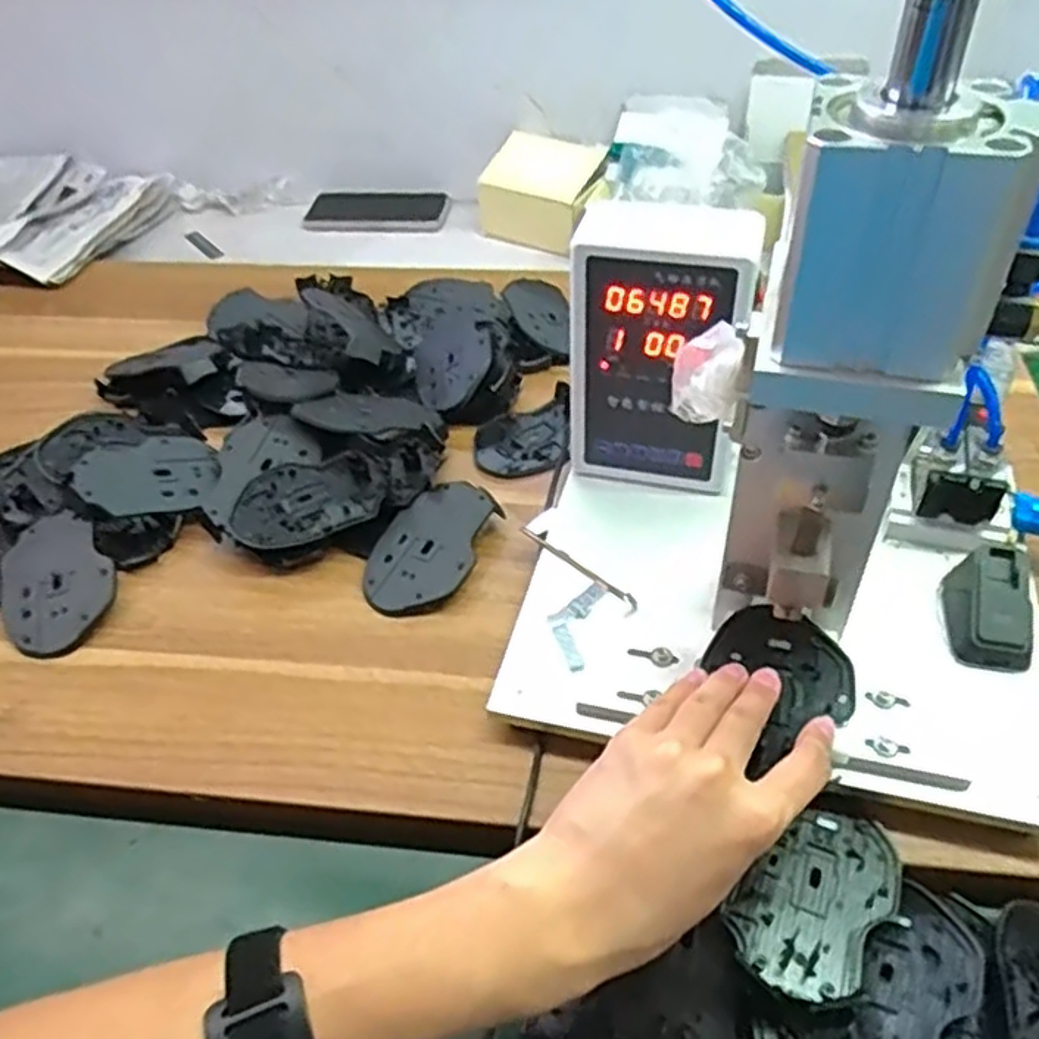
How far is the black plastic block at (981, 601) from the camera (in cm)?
49.8
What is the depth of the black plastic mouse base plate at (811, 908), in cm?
42.5
